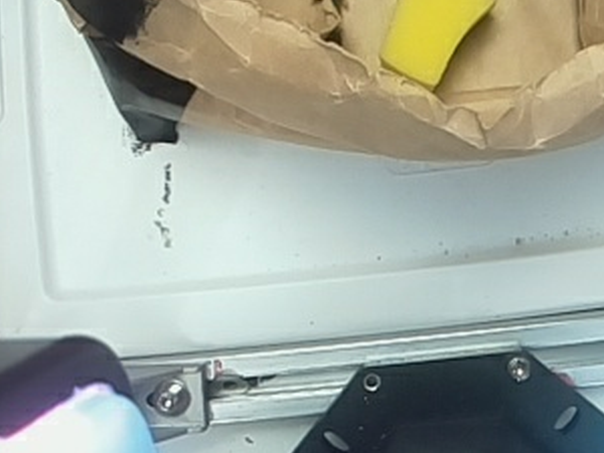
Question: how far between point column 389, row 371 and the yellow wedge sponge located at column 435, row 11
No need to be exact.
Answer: Somewhere around 15 cm.

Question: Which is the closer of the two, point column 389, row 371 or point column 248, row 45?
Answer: I'd say point column 248, row 45.

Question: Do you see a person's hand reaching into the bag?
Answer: No, there isn't one.

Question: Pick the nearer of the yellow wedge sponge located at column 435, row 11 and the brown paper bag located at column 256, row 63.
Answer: The brown paper bag, I think.

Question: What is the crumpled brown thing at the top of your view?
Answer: It is a paper bag.

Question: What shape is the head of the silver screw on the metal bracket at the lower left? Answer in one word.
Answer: Round

